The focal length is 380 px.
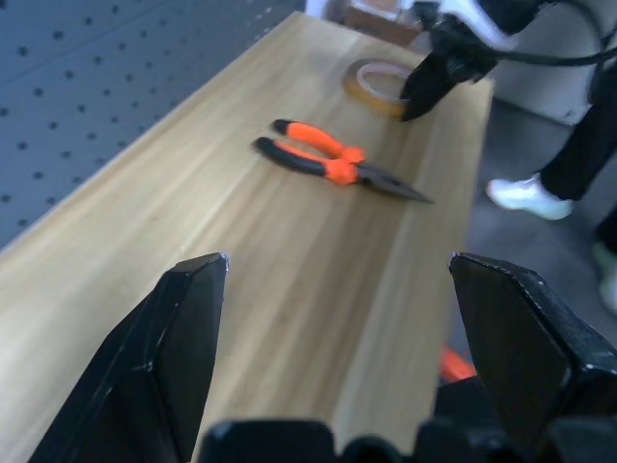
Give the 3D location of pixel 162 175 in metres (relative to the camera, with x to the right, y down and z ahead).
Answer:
(-0.119, -0.046, 0.312)

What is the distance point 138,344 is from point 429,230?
0.970 feet

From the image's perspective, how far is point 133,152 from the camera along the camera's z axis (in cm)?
32.2

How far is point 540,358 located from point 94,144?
0.311 meters

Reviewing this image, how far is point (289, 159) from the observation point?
1.098 ft

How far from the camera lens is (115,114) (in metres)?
0.294

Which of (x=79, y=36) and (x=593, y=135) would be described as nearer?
(x=79, y=36)

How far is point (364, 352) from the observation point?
25.1 centimetres

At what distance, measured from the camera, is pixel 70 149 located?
0.267m

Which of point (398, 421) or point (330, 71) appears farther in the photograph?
point (330, 71)

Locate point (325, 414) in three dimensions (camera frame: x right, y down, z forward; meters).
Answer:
(0.010, 0.108, 0.224)

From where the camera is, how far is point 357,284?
28.2 centimetres

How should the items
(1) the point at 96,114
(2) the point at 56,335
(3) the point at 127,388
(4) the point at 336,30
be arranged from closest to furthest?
(3) the point at 127,388
(2) the point at 56,335
(1) the point at 96,114
(4) the point at 336,30

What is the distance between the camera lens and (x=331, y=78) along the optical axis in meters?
0.454

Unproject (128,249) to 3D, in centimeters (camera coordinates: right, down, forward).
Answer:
(-12.5, 1.3, 26.5)

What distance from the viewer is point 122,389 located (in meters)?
0.060

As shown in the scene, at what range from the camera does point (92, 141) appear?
283 millimetres

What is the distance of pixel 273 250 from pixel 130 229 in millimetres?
104

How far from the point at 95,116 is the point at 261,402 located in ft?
0.755

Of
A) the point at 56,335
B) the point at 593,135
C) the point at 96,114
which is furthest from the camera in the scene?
the point at 593,135

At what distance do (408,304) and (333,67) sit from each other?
32.2 centimetres

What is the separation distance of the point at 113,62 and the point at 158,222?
4.68 inches

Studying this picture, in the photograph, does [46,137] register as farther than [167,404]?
Yes
